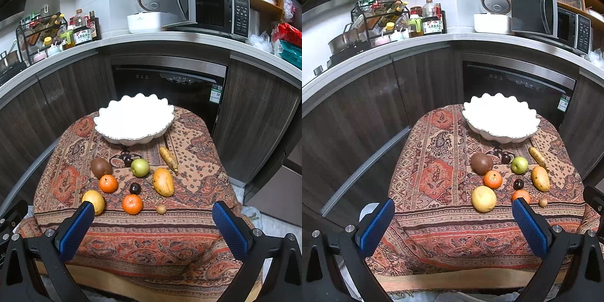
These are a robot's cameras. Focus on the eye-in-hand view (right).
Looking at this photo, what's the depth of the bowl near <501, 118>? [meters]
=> 0.546m.
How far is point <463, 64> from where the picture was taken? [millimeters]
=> 691mm.
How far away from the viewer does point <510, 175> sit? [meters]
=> 0.371m.
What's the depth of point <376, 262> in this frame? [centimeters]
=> 19.6cm.
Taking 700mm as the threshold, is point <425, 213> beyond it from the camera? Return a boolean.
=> False
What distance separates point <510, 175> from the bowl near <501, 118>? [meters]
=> 0.269m.
